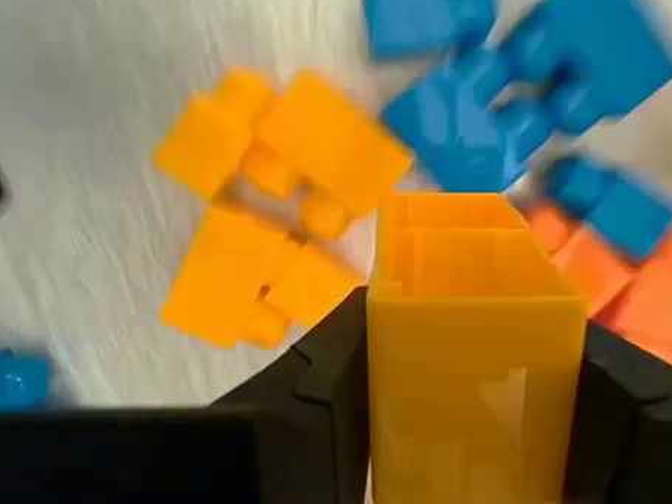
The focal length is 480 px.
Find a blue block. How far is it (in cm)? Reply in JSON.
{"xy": [429, 12], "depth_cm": 20.0}
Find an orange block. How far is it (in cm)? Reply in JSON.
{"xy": [588, 260], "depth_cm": 22.8}
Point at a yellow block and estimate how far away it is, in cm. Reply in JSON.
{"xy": [476, 309], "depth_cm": 6.7}
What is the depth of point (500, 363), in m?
0.069
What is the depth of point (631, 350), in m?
0.075
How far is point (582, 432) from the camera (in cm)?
7.4
